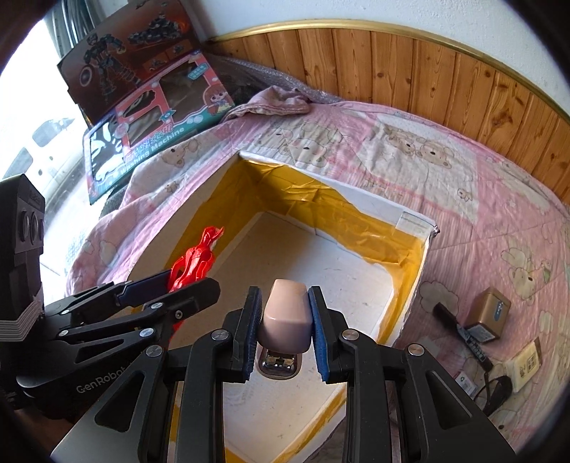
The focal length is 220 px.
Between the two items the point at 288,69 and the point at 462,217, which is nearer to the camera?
the point at 462,217

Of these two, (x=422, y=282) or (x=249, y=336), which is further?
(x=422, y=282)

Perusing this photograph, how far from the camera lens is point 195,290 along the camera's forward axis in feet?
0.41

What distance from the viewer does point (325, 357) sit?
0.233 feet

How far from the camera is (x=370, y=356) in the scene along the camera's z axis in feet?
0.21

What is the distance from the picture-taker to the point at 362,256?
0.27m

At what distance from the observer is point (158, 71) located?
45.5 cm

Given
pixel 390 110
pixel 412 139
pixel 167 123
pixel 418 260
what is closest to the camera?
pixel 418 260

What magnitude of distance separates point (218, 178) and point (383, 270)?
0.23 m

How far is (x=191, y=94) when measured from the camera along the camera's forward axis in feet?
1.50

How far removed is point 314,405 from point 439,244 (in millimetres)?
266

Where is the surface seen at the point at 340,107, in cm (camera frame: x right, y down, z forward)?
(14.6, -32.2, 47.1)

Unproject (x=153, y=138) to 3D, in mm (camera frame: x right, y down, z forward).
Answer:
(-328, -248, 450)

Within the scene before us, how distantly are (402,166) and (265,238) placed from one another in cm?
27.2

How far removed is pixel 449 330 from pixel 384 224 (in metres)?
0.17

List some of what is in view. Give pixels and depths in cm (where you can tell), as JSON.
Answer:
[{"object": "gold tin", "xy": [488, 313]}, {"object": "pink stapler", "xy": [285, 317], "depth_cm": 9.3}, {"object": "quilt", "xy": [481, 199]}, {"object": "bare-floored yellow-taped box", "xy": [410, 249], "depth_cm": 18.8}]

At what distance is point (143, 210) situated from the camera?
0.40m

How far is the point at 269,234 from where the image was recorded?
315mm
